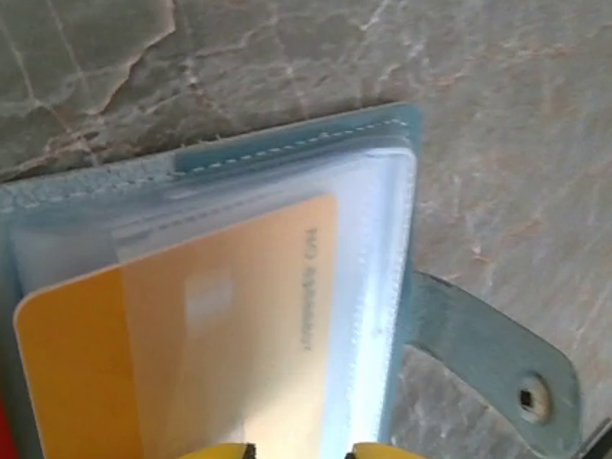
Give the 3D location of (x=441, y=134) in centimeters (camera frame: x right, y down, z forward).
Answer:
(3.1, -2.2, 13.3)

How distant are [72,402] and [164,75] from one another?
46 millimetres

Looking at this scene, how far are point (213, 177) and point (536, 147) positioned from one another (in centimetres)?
12.1

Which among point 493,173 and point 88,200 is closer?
point 88,200

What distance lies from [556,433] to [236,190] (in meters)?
0.076

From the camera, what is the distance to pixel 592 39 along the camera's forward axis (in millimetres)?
172

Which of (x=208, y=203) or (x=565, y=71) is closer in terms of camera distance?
(x=208, y=203)

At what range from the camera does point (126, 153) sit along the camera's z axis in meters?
0.080

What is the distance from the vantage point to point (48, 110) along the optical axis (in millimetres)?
70

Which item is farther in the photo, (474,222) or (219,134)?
(474,222)

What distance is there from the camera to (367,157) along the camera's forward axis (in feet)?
0.335

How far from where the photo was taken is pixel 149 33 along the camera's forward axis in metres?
0.076

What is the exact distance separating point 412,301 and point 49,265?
0.304ft

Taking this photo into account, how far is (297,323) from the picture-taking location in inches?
3.91

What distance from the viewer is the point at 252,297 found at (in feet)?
0.292

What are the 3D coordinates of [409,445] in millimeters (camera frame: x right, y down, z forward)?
(34, 71, 183)

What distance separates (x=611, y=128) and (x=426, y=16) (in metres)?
0.128

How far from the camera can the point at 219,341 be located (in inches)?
3.41

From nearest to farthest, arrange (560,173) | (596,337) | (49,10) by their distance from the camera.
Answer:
(49,10)
(560,173)
(596,337)

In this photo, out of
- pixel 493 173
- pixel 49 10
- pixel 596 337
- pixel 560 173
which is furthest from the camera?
pixel 596 337

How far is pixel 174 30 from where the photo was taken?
0.079 meters

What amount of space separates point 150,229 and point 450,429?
0.165m

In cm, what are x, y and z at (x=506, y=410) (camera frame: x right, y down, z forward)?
(4.1, 3.8, 11.6)
